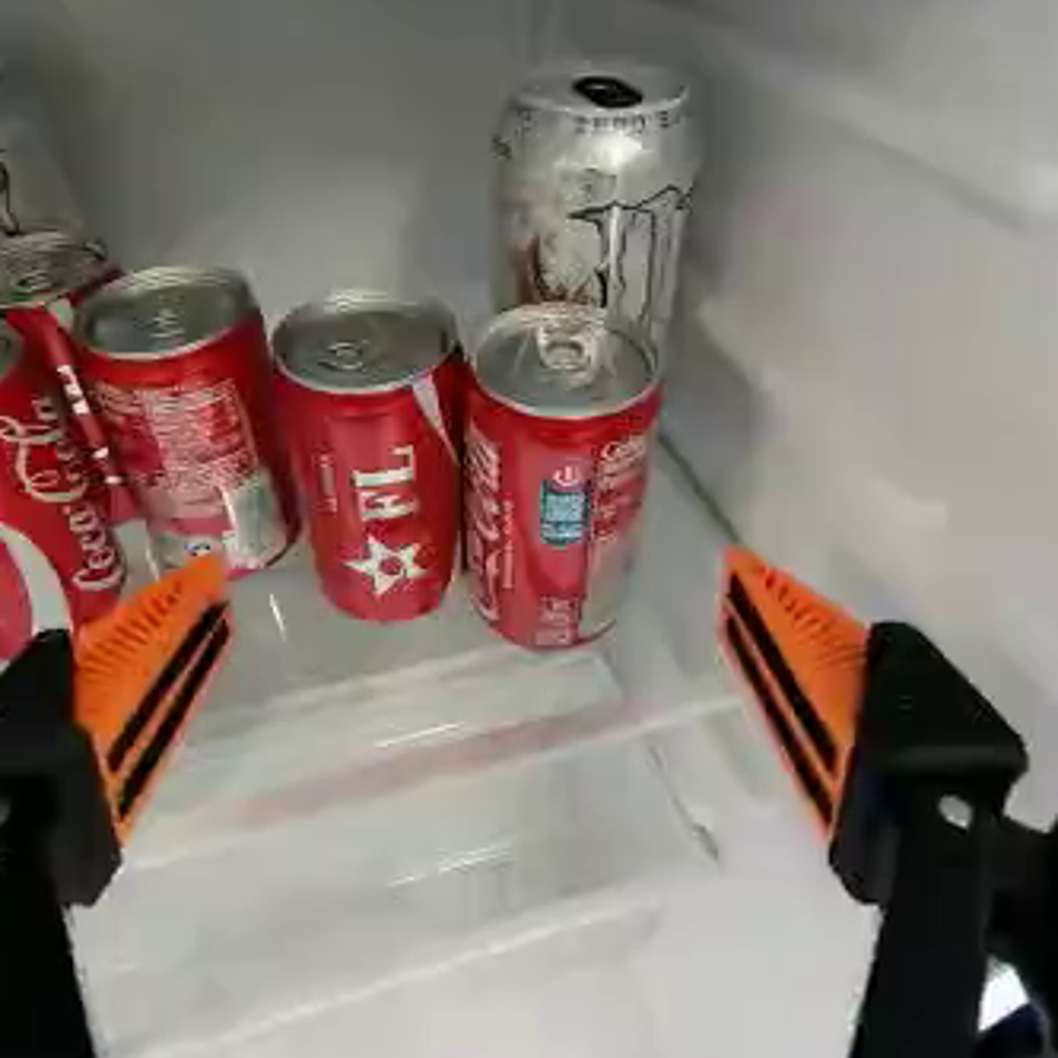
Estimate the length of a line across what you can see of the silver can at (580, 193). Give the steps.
Physical span ≈ 6.0 cm
Endpoints: (496, 179), (687, 211)
Span in pixels = √((687 - 496)² + (211 - 179)²) = 194 px
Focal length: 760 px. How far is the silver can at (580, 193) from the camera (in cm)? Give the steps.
Depth = focal length × physical span / span in pixels = 760 × 6.0 / 194 = 23.5 cm
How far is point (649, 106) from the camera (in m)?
0.219
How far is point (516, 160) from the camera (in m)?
0.230
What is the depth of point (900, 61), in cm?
17.7
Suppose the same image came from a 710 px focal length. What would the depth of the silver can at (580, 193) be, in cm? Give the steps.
Depth = focal length × physical span / span in pixels = 710 × 6.0 / 194 = 22.0 cm
